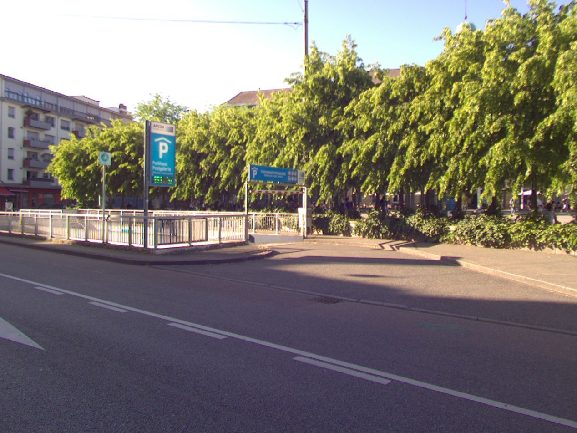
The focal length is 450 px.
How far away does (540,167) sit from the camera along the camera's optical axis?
45.5 ft

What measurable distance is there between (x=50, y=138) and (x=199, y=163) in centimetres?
5057

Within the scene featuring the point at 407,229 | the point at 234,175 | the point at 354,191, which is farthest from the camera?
the point at 234,175

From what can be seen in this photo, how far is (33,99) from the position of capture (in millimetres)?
63279

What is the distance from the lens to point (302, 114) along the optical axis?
2001 centimetres

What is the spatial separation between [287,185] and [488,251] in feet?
34.9

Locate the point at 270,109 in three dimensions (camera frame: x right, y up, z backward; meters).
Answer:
(-0.90, 5.35, -22.95)

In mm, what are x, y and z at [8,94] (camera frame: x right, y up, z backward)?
(-38177, 16090, -59131)

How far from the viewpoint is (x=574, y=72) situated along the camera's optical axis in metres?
11.5

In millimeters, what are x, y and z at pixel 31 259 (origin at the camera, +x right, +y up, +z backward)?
(-7522, -1212, -12909)

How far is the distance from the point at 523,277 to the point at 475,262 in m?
1.85

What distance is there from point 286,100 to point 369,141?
283 inches

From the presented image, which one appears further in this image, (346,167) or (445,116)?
(346,167)

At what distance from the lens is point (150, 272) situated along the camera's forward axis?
10760 mm

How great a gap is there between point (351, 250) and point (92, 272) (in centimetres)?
854

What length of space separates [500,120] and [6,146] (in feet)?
210

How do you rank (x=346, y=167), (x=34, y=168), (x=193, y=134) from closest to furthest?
(x=346, y=167) < (x=193, y=134) < (x=34, y=168)

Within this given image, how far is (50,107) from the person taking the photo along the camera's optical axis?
6677 cm

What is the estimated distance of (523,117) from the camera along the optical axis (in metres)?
13.2

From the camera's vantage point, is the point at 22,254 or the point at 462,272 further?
the point at 22,254

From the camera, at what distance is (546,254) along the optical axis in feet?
43.3

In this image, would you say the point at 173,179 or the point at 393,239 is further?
the point at 393,239

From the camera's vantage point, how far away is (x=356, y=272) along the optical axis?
10.8m
